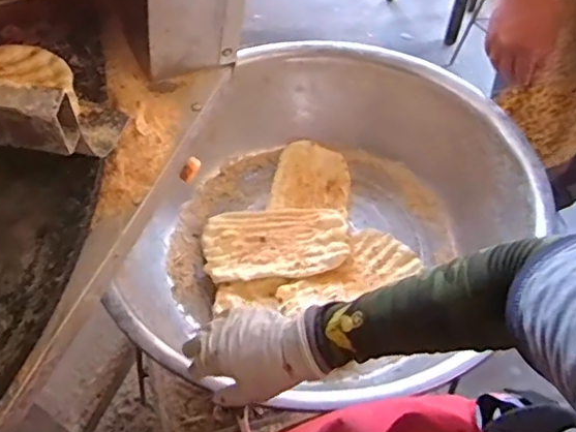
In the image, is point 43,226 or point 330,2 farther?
point 330,2

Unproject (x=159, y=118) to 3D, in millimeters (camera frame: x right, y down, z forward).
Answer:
(-160, -122, 722)

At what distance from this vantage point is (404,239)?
1041 millimetres

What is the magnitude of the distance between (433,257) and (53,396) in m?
0.93

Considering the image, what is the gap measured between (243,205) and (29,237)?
1.726 feet

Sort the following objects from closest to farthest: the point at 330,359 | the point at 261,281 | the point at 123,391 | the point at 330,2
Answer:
the point at 330,359, the point at 261,281, the point at 123,391, the point at 330,2

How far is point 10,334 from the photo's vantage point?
52.2 cm

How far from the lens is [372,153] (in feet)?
3.66

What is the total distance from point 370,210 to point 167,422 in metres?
0.57

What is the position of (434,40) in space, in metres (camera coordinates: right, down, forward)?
(0.527, -0.630, 2.116)

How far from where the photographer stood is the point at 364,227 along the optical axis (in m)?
1.06

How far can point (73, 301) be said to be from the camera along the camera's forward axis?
62.3cm

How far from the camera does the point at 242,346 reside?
0.54 meters

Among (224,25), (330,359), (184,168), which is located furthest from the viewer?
(184,168)

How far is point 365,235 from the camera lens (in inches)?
40.32

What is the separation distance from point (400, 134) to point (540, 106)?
0.755 ft

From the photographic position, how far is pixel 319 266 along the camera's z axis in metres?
0.97

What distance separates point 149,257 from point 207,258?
104 mm

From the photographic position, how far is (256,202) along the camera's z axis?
1.08m

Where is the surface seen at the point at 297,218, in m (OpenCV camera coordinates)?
(0.016, 0.004, 1.035)

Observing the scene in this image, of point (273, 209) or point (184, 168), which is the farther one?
point (273, 209)

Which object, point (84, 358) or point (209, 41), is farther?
point (84, 358)

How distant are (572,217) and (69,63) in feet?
4.93
